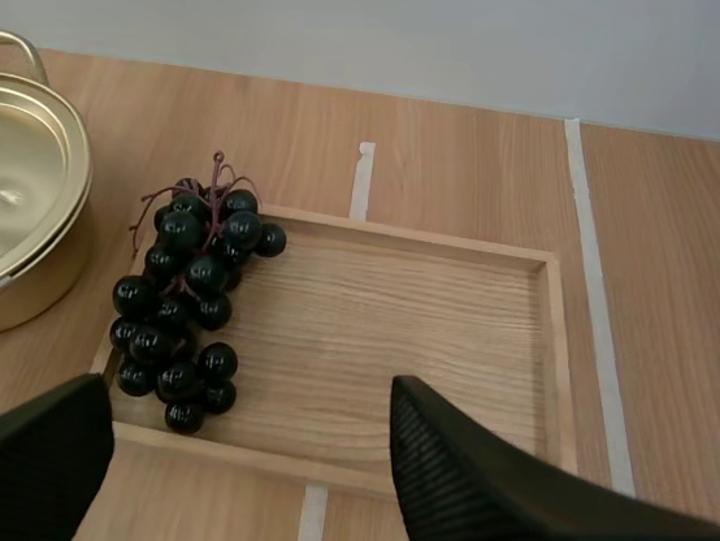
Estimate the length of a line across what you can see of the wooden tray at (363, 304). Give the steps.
Real size ≈ 15.7 cm
Edges: (323, 482), (366, 223)
Apparent size = √((366 − 323)² + (482 − 223)²) = 263 px
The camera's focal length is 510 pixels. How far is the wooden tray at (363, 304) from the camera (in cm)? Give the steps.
Depth = focal length × real size / apparent size = 510 × 15.7 / 263 = 30.4 cm
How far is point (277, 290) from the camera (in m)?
0.32
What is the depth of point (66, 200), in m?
0.27
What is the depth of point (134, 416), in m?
0.28
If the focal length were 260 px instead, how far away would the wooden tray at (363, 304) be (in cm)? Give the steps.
Depth = focal length × real size / apparent size = 260 × 15.7 / 263 = 15.5 cm
